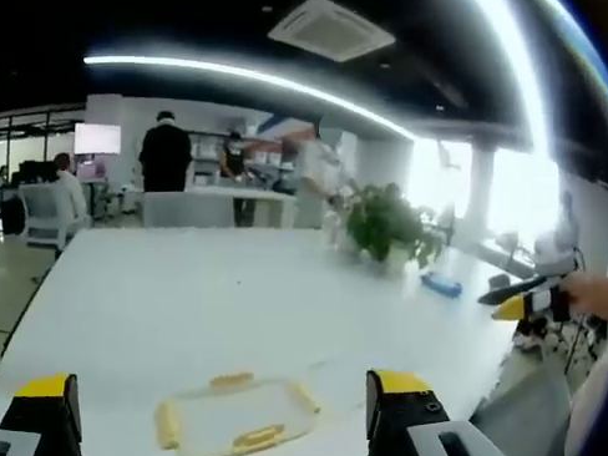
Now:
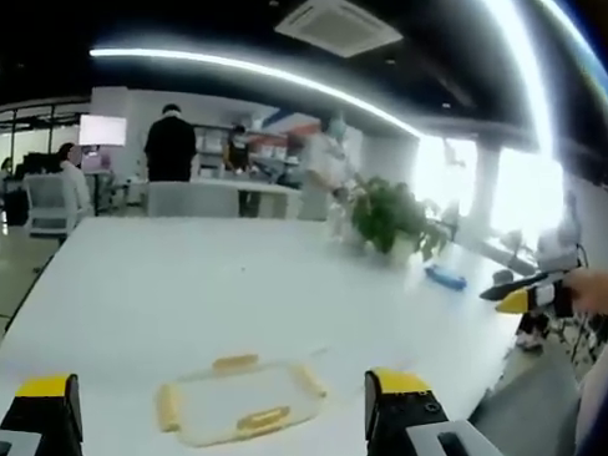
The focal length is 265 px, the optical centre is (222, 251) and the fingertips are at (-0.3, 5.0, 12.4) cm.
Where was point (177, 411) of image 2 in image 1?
[176, 429]
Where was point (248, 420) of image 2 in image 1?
[244, 437]
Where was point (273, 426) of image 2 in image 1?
[268, 443]
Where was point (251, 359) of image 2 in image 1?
[247, 377]
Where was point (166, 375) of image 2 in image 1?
[164, 391]
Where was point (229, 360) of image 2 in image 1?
[226, 378]
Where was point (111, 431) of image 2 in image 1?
[112, 448]
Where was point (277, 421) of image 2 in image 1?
[272, 438]
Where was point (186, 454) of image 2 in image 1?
out of view
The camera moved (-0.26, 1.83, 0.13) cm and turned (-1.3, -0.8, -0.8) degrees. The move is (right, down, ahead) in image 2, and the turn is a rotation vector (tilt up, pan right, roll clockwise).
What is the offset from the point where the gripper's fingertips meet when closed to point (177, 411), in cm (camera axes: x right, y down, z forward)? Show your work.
Match in image 1: (176, 429)
Lens distortion: too large to triangulate
Depth ≈ 25.9 cm
Right of the camera ≈ -5.1 cm
Down from the camera ≈ 18.2 cm
Offset = (right, down, depth) - fingertips = (-5.1, 18.2, 25.9) - (-0.3, 5.0, 12.4) = (-4.8, 13.2, 13.5) cm
Would closing now pinch that exact spot? no
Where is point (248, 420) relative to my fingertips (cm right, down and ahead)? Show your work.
Match in image 1: (244, 437)
Lens distortion: too large to triangulate
Depth ≈ 22.8 cm
Right of the camera ≈ 2.7 cm
Down from the camera ≈ 17.1 cm
Offset = (right, down, depth) - fingertips = (2.7, 17.1, 22.8) - (-0.3, 5.0, 12.4) = (3.0, 12.1, 10.4) cm
Would closing now pinch that exact spot? no
